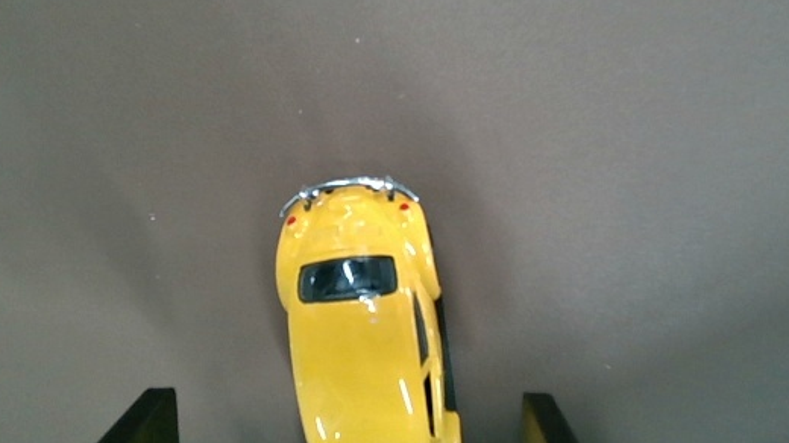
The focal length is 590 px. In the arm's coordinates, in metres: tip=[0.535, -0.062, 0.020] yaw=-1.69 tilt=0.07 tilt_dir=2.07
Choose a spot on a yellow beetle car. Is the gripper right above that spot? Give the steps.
Yellow beetle car: pixel (366, 369)
Where the gripper would land: (354, 405)
Error right in the image ≈ 0.004 m
Error up in the image ≈ 0.014 m
Image right, in the arm's axes = (cos(yaw), sin(yaw)) = (cos(-1.69), sin(-1.69)) = (-0.119, -0.993)
Image up, in the arm's axes = (-sin(yaw), cos(yaw)) = (0.993, -0.119)
Move = error right · image right + error up · image up = 0.004 · (-0.119, -0.993) + 0.014 · (0.993, -0.119) = (0.013, -0.006) m
Goal = tip + move = (0.535, -0.062) + (0.013, -0.006) = (0.548, -0.068) m
Length of the move = √(0.013² + (-0.006)²) = 0.014 m
Lined up (within 0.02 m)? 0.014 < 0.02, so yes
